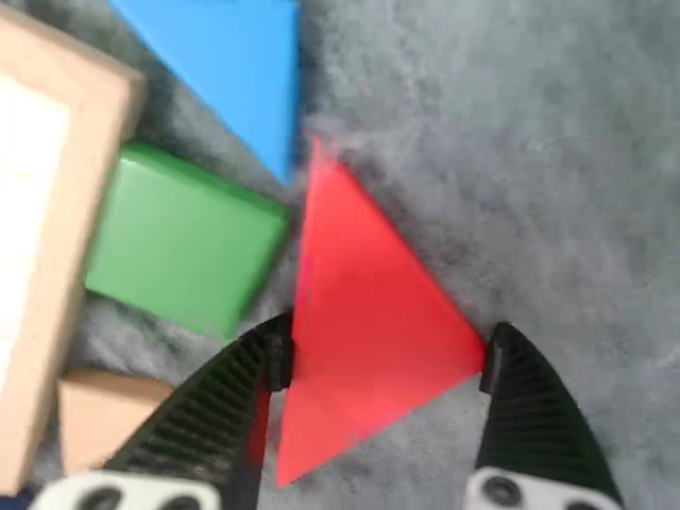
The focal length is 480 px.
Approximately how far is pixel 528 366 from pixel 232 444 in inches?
2.44

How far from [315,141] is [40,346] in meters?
0.078

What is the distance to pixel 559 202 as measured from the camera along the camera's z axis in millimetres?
103

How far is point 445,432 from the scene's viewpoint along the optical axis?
0.133m

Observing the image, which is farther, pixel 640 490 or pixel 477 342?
pixel 640 490

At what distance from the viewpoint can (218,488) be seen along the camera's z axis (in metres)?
0.074

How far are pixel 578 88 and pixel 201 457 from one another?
9.5 cm

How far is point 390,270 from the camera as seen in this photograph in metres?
0.108

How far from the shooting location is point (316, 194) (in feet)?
0.333

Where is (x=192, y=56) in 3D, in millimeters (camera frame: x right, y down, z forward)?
(-25, -34, 85)

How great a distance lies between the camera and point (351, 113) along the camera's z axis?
0.096 meters

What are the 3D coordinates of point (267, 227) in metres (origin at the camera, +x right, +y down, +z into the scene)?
(-0.014, -0.004, 0.099)

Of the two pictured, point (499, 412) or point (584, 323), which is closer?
point (499, 412)

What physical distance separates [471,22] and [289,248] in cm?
5.9

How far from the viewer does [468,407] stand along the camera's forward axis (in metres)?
0.129

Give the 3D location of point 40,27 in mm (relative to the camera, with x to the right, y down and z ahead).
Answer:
(-53, -40, 87)

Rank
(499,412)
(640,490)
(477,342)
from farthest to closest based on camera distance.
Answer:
(640,490), (477,342), (499,412)

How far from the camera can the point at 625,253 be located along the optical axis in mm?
108

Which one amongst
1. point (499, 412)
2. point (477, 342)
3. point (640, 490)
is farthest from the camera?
point (640, 490)

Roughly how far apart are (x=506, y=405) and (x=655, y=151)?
0.194ft

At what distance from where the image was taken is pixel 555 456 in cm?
8.1

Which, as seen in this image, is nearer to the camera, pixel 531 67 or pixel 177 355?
pixel 531 67

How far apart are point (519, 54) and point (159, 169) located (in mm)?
72
